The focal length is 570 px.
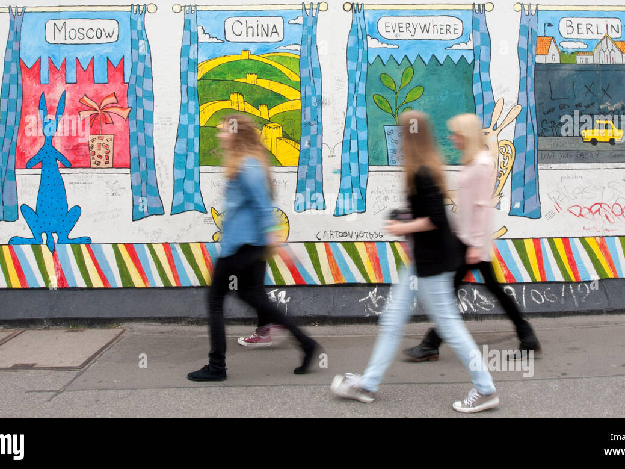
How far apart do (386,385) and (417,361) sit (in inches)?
22.4

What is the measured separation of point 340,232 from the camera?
602cm

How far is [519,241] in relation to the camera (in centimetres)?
602

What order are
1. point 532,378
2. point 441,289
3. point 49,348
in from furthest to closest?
point 49,348 → point 532,378 → point 441,289

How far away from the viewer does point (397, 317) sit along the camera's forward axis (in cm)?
359

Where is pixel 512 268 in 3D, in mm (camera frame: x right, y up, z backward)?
(2101, -361, -5982)

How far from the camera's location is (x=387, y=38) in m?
5.99

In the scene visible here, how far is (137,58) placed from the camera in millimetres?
6046

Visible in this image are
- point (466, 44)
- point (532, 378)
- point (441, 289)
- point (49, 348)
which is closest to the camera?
point (441, 289)

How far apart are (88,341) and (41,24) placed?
11.0 feet

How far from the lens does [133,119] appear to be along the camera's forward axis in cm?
606

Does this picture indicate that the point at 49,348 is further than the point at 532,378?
Yes

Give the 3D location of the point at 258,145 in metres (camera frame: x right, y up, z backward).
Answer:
(-0.38, 0.62, -4.05)

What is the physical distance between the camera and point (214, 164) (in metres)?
6.04

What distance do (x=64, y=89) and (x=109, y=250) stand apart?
68.8 inches

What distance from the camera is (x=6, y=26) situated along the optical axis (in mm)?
6050

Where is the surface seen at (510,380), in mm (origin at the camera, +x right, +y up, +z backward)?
(1398, -1028, -4018)

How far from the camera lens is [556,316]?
5784 mm

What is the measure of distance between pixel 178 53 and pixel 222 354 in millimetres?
3440

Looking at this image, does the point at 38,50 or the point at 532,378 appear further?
the point at 38,50

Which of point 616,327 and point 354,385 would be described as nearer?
point 354,385
